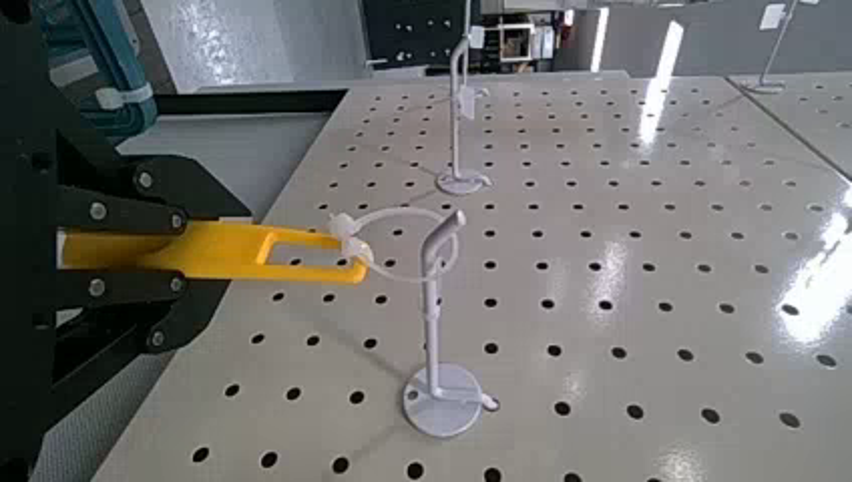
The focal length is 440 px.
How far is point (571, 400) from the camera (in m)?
0.181
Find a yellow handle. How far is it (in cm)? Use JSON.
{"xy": [220, 252], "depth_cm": 12.0}
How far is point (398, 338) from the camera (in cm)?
21.2
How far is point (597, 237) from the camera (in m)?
0.260
